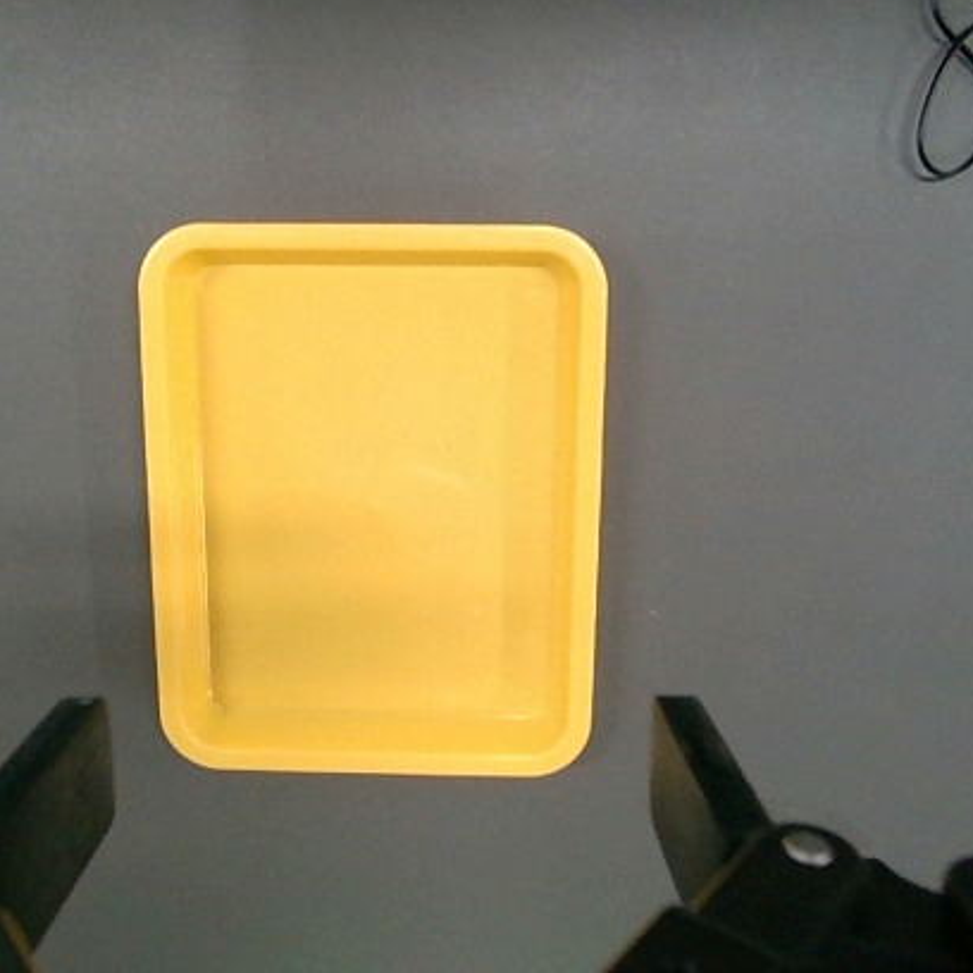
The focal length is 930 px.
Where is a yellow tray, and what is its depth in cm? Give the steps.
Location: (373, 399)
Edge pixels: (372, 225), (372, 771)
Apparent size = 771 - 225 = 546 px
True size ≈ 33.4 cm
Distance = focal length × true size / apparent size = 930 × 33.4 / 546 = 56.9 cm
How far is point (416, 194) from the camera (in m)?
0.54
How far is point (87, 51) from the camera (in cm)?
53.4
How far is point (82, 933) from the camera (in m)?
0.63
